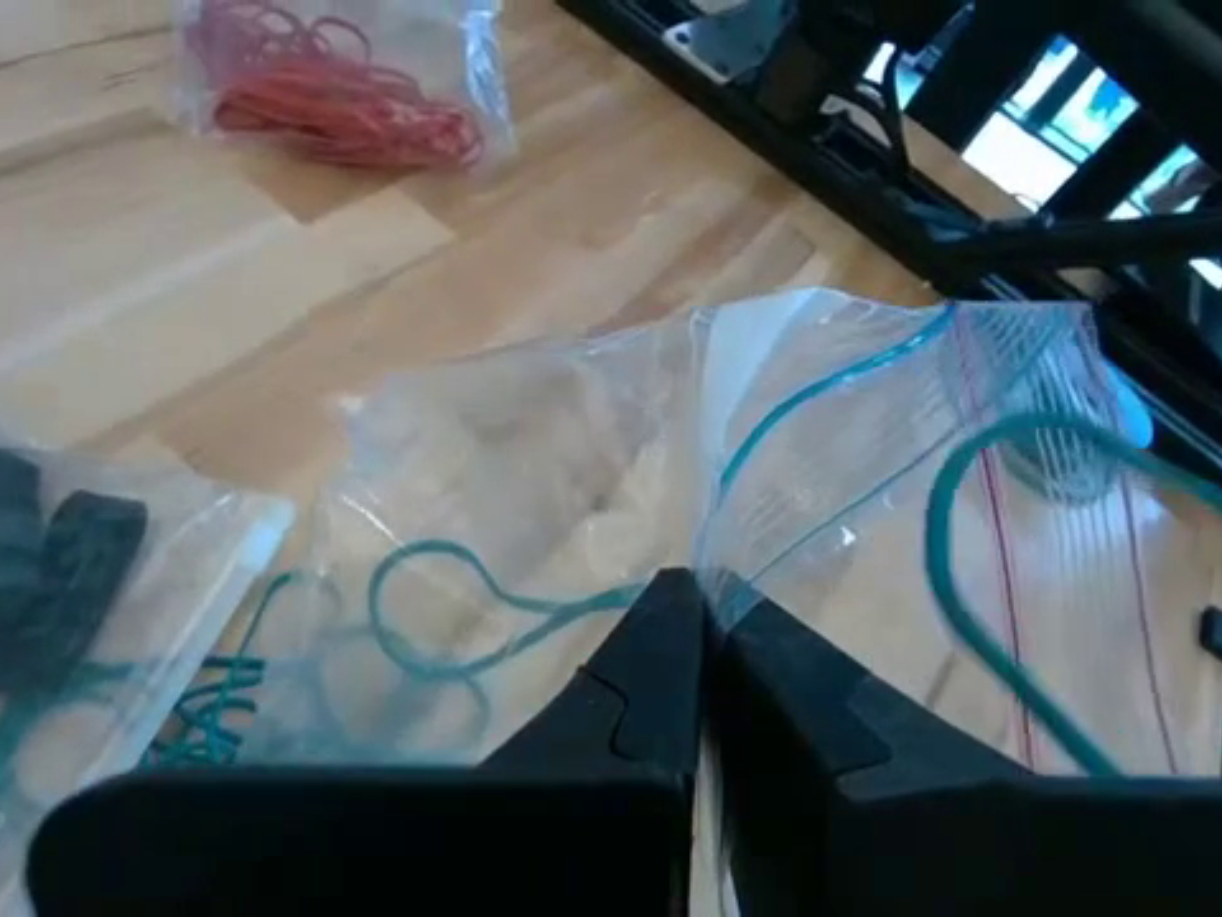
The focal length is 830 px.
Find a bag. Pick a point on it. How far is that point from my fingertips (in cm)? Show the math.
Where the fingertips would meet: at (672, 609), depth: about 11.0 cm
Bag: at (360, 80), depth: about 36.5 cm
Forward = object depth - fingertip depth = 36.5 - 11.0 = 25.5 cm
Right of the fingertips: about -11.5 cm
Down from the fingertips: about -19.1 cm
Total distance = sqrt(forward^2 + right^2 + down^2) = sqrt(25.5^2 + (-11.5)^2 + (-19.1)^2) = 33.9 cm
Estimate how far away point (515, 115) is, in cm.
43.8
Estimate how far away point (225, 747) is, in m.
0.224
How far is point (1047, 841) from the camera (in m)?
0.034
